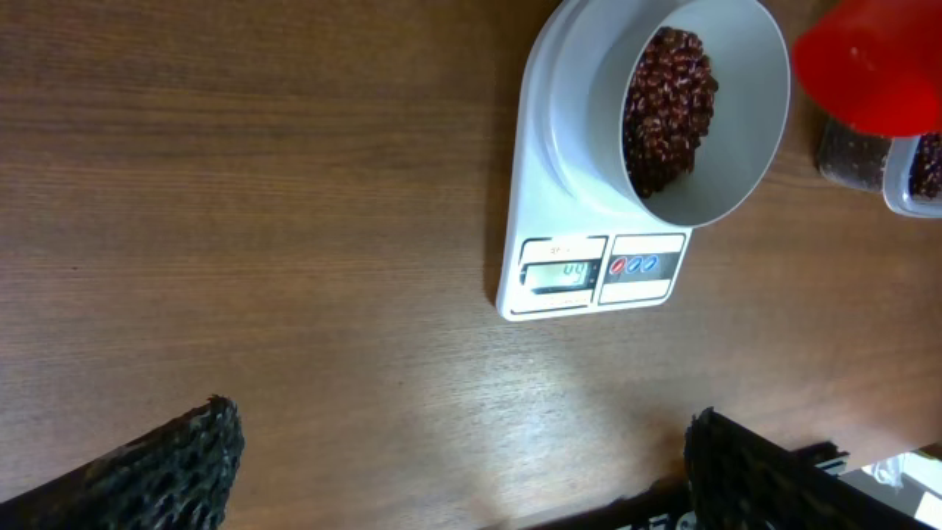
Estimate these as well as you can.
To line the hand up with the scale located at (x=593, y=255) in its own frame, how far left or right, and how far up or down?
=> Right by 3.3 inches, down by 2.7 inches
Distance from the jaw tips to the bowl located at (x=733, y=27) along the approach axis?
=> Approx. 8.6 inches
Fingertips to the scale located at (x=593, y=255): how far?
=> Approx. 10.0 inches
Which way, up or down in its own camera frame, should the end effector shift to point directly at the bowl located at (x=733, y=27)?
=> Up
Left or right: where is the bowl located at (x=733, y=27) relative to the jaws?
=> Right
